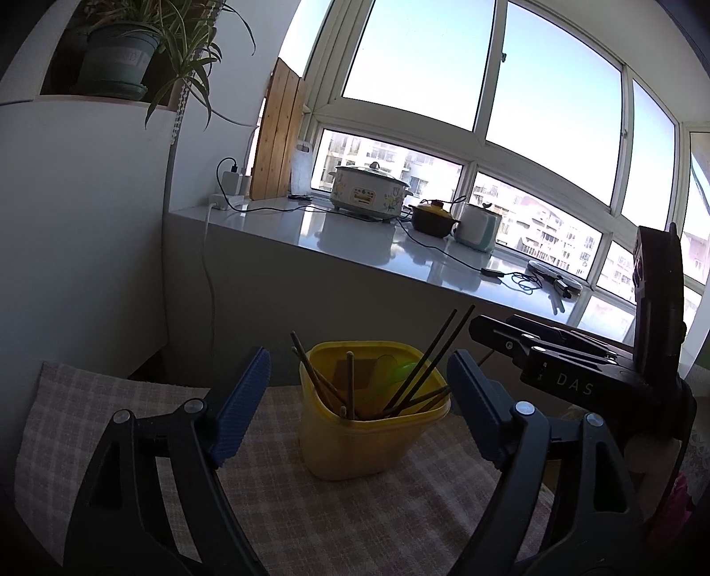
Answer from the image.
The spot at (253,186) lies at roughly 0.70 metres from the camera.
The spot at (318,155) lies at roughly 1.09 metres from the camera.
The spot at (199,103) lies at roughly 0.38 metres from the camera.
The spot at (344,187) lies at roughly 0.84 metres from the camera.
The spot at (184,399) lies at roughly 0.28 metres from the camera.
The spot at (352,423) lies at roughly 0.19 metres from the camera.
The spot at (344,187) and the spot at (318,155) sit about 0.37 metres from each other.
